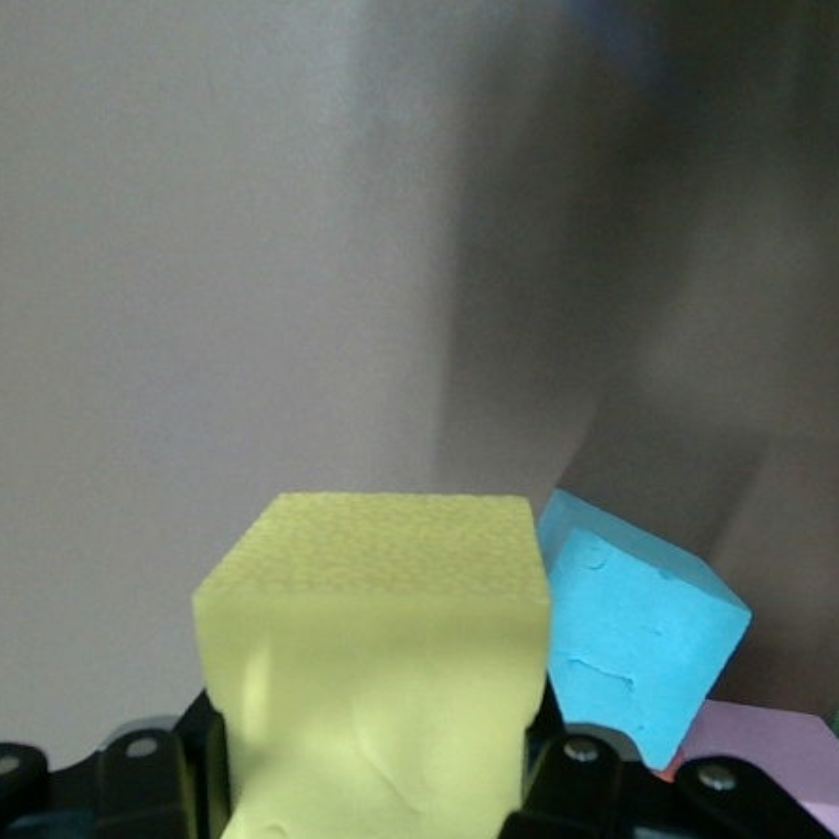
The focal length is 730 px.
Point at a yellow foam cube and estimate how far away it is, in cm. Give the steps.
Location: (374, 625)
Edges: (206, 684), (542, 684)
Span in pixels = 542 - 206 = 336 px
Real span: about 5.7 cm
Distance from the camera = focal length * real span / span in pixels = 730 * 5.7 / 336 = 12.4 cm
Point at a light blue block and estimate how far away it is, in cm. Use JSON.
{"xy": [645, 621], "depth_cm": 21.8}
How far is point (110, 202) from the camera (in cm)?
27.9
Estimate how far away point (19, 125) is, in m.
0.278
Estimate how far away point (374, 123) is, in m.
0.264
